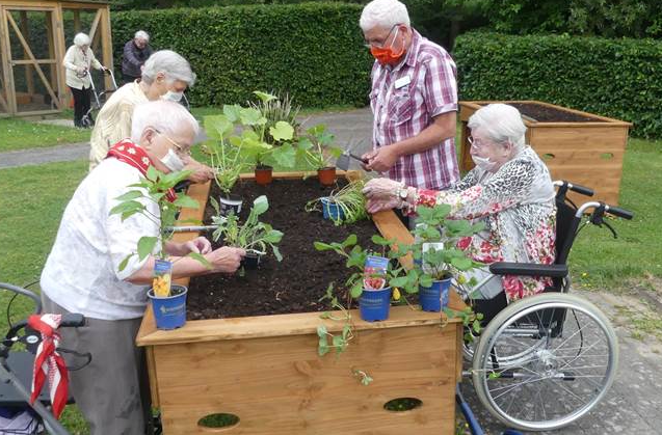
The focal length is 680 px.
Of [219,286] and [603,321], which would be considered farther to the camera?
[603,321]

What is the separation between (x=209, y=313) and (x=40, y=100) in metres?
14.6

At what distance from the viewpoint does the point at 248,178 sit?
430 centimetres

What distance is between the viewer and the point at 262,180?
409 cm

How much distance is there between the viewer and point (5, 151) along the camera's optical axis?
10.0 metres

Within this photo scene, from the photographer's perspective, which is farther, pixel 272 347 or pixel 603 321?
pixel 603 321

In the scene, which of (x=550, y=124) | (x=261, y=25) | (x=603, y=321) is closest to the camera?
(x=603, y=321)

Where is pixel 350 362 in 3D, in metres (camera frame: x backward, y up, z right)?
(-2.09, -0.45, 0.06)

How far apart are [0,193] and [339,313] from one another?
6526 mm

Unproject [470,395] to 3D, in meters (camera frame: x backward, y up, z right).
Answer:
(-3.50, -0.94, 0.73)

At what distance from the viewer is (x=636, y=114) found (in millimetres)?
11769

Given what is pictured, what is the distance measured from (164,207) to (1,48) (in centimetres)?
1262

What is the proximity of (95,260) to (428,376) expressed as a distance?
3.83ft

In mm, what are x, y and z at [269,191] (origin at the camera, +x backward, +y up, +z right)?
(-3974, 149, -358)

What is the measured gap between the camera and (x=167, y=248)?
245 centimetres

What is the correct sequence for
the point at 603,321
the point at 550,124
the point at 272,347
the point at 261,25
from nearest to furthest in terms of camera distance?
the point at 272,347 → the point at 603,321 → the point at 550,124 → the point at 261,25

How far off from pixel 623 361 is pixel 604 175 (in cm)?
325

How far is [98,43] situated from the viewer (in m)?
15.5

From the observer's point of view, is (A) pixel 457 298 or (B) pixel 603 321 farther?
(B) pixel 603 321

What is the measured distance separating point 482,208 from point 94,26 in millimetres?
13432

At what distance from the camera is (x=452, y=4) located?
1818 cm

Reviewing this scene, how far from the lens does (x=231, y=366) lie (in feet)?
6.68

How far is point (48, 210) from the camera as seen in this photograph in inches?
269
